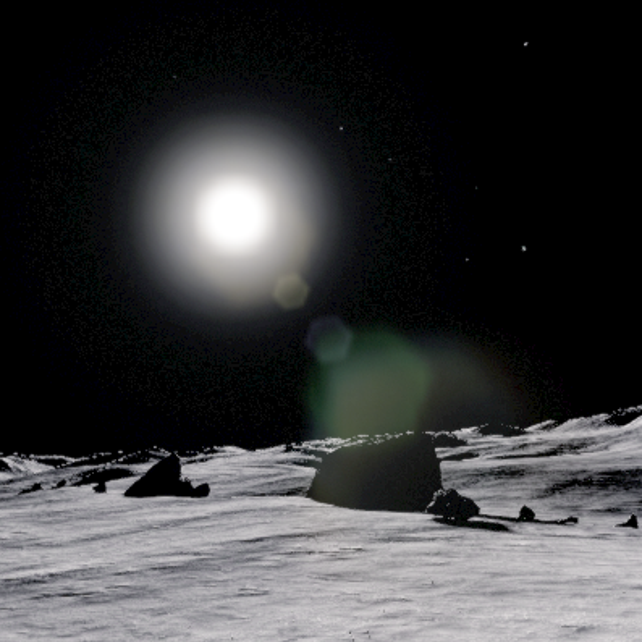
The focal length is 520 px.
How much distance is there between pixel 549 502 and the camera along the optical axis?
67.5 m

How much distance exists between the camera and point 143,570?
17.4 m

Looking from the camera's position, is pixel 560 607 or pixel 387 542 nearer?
pixel 560 607

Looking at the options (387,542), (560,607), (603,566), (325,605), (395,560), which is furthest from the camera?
(387,542)

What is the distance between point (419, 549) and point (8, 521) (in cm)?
4202

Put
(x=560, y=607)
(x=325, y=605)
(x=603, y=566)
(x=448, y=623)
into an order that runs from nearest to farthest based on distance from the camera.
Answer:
(x=448, y=623)
(x=560, y=607)
(x=325, y=605)
(x=603, y=566)

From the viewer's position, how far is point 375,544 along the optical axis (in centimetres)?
1904

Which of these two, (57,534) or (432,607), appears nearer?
(432,607)

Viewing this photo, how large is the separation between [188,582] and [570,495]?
231 ft

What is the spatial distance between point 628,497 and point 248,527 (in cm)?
6178

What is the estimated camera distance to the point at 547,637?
7.99 meters

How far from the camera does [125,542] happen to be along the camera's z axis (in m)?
25.6

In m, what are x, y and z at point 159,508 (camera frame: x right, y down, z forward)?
(-13.84, 16.19, 43.81)

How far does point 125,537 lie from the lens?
27.6 m

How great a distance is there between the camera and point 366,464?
45.8 m

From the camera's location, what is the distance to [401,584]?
12613mm

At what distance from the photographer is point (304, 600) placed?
11615 mm

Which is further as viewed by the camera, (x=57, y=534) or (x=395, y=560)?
(x=57, y=534)

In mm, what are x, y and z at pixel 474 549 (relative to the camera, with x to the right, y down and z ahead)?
(5020, 7602, 17289)

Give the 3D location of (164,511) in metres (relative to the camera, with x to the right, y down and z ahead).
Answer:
(-12.45, 15.26, 40.62)

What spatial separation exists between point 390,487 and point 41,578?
30.8 meters

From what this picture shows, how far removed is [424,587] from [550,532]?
11267 mm

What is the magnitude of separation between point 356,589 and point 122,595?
6.26 m
